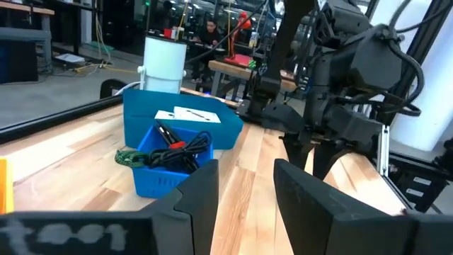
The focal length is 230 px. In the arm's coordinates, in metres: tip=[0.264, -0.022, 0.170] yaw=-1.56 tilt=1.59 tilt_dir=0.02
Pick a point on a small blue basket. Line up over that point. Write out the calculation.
Small blue basket: pixel (156, 180)
Going straight down, the gripper lands: below the picture
Offset right in the picture ≈ -0.075 m
Offset up in the picture ≈ 0.171 m
Picture right, in the arm's axes = (cos(yaw), sin(yaw)) = (cos(-1.56), sin(-1.56)) = (0.011, -1.000)
Picture up, in the arm's axes = (-sin(yaw), cos(yaw)) = (1.000, 0.011)
Move = offset right × picture right + offset up × picture up = -0.075 × (0.011, -1.000) + 0.171 × (1.000, 0.011) = (0.170, 0.077) m
Target = tip + move = (0.264, -0.022) + (0.170, 0.077) = (0.434, 0.055) m
Length of the move = √(0.170² + 0.077²) = 0.187 m
Already lined up (within 0.02 m)? 0.187 ≥ 0.02, so no
